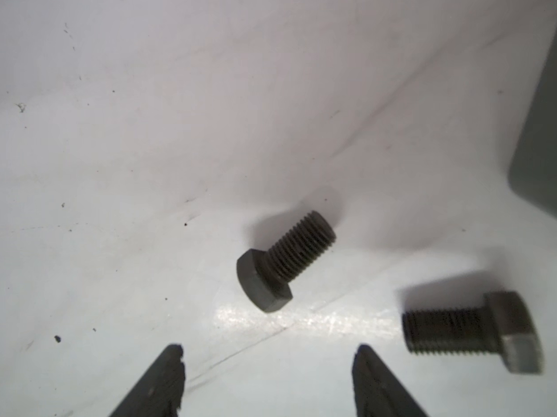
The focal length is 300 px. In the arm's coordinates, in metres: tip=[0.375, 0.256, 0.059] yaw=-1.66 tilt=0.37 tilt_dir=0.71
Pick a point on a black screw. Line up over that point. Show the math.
Black screw: at (269, 269)
Going straight down, the gripper lands at: (296, 291)
Offset right in the picture ≈ -0.008 m
Offset up in the picture ≈ 0.016 m
Picture right, in the arm's axes = (cos(yaw), sin(yaw)) = (cos(-1.66), sin(-1.66)) = (-0.089, -0.996)
Picture up, in the arm's axes = (-sin(yaw), cos(yaw)) = (0.996, -0.089)
Move = offset right × picture right + offset up × picture up = -0.008 × (-0.089, -0.996) + 0.016 × (0.996, -0.089) = (0.017, 0.007) m
New position = tip + move = (0.375, 0.256) + (0.017, 0.007) = (0.392, 0.263) m
Length of the move = √(0.017² + 0.007²) = 0.018 m
Lined up already (within 0.02 m)? 0.018 < 0.02, so yes
